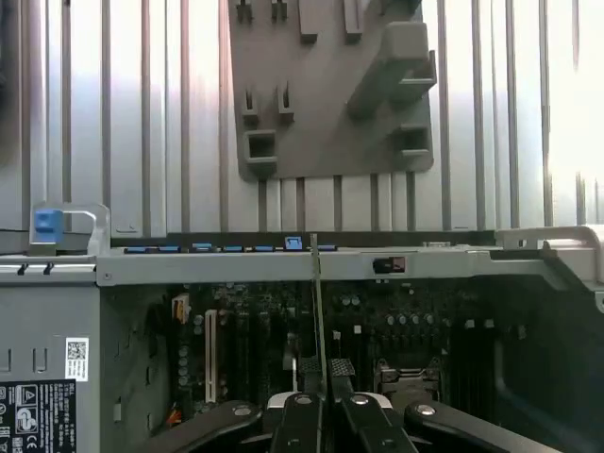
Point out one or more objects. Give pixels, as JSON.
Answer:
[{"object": "ram", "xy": [317, 292]}]

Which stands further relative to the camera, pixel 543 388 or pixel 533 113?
pixel 533 113

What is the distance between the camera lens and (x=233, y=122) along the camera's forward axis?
38.8 centimetres

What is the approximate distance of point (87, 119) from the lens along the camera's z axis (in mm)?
378

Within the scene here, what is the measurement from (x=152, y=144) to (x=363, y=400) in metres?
0.35

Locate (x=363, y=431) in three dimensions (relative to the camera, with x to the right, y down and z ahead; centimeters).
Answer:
(1.5, 4.8, 8.9)

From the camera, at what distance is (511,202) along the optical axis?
1.345 ft

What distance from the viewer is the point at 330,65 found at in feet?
1.28

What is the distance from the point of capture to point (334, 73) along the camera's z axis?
39.1cm

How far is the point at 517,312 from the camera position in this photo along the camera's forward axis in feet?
1.16

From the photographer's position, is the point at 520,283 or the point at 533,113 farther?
the point at 533,113

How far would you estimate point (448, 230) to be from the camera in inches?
15.89

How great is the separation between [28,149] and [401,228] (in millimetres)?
391

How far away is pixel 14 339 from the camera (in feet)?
0.71

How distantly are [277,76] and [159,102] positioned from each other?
126mm

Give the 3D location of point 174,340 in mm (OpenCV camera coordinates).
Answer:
(-122, 104, 359)

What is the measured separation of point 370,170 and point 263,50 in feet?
0.55
